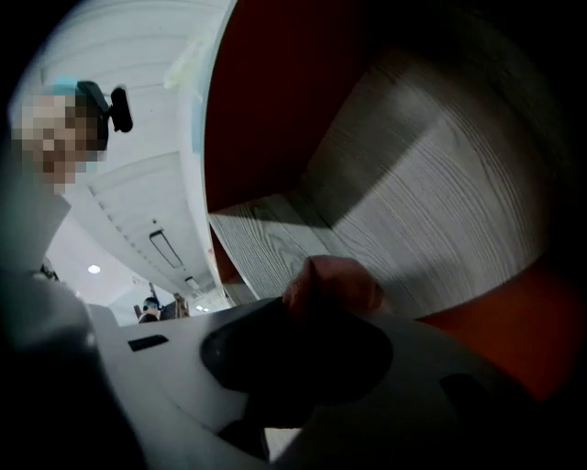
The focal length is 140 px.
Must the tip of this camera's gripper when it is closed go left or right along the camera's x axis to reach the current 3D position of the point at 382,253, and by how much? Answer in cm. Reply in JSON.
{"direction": "right", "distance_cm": 11.4}

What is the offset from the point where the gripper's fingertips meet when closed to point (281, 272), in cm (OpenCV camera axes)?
(-0.8, -1.4, 2.4)

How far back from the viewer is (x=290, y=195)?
0.659ft

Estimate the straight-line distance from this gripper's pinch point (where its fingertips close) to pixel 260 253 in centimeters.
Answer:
5.0

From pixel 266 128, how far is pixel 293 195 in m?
0.113

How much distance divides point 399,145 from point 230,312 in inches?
7.61

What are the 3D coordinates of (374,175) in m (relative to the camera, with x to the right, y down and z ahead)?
(0.084, -0.060, 0.131)

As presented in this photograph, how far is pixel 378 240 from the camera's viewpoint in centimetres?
15.5

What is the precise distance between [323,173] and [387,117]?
0.099 m

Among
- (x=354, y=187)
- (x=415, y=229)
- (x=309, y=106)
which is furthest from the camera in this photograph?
(x=354, y=187)

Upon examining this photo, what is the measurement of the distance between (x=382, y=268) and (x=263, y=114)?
207mm

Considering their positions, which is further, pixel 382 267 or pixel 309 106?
pixel 382 267

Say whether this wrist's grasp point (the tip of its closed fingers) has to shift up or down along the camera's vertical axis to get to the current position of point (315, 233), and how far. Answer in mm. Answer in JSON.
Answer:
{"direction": "up", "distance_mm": 51}

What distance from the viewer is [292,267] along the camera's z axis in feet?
0.455

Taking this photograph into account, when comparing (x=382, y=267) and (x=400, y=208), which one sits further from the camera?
(x=382, y=267)

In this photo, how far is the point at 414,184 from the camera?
0.349 feet

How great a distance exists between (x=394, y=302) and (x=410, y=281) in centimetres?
4.5

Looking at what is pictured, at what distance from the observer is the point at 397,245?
0.139m

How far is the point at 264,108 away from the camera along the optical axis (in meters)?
0.079

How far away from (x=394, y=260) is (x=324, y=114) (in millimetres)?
183

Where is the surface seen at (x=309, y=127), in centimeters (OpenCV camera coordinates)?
(1.4, -10.7, 12.1)

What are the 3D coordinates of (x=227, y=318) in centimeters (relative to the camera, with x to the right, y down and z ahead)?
(-3.9, 4.8, 6.5)

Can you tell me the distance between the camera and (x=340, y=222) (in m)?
0.183

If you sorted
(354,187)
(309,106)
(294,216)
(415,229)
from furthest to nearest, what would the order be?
(294,216), (354,187), (415,229), (309,106)

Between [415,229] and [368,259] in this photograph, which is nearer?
[415,229]

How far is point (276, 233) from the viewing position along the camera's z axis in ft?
0.504

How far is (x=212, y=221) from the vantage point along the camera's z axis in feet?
0.421
